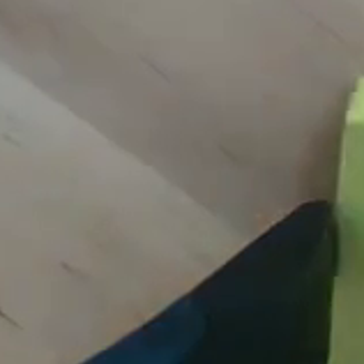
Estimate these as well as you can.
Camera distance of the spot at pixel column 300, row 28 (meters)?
About 0.106 m.
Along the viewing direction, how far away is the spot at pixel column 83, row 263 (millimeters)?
About 120 mm from the camera.
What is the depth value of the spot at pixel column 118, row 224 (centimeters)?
11.8 cm from the camera.
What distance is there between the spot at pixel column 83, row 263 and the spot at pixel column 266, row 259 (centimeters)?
Close to 4.2 cm.
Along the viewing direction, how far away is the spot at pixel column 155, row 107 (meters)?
Depth: 0.113 m.
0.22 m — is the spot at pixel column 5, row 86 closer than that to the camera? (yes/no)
yes
